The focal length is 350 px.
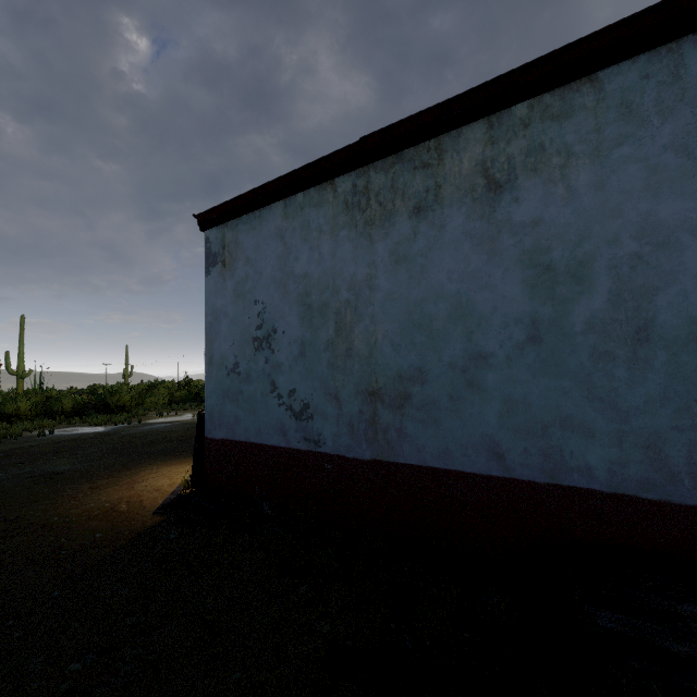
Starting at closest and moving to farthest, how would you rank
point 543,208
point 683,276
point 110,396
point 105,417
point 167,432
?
point 683,276 → point 543,208 → point 167,432 → point 105,417 → point 110,396

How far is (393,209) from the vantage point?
11.9ft

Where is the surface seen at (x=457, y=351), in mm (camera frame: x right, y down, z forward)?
(1001, 25, 3188)

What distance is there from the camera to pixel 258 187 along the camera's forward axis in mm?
4668

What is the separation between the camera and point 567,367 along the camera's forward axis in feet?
8.88

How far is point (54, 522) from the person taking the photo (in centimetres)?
441

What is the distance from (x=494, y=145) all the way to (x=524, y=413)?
2340 mm

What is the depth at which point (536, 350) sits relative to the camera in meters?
2.83

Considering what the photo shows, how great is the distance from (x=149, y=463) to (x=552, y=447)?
7.97 metres

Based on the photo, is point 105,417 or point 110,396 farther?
point 110,396

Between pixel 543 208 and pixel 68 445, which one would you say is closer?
pixel 543 208

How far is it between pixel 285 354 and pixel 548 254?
299cm

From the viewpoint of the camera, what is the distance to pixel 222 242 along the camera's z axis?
5195mm

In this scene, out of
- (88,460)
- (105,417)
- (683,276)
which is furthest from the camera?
(105,417)

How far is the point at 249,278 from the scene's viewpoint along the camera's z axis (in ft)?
15.8

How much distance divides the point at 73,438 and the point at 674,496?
16787 mm

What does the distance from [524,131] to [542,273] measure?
1.24 m

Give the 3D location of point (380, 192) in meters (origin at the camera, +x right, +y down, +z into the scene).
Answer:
(0.34, -1.66, 3.71)

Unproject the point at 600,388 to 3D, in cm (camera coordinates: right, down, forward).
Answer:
(187, 30, 259)

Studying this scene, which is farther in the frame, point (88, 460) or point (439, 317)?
point (88, 460)

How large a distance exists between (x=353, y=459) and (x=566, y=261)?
2710 mm

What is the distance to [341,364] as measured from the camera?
3.91 metres

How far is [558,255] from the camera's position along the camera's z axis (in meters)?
2.78
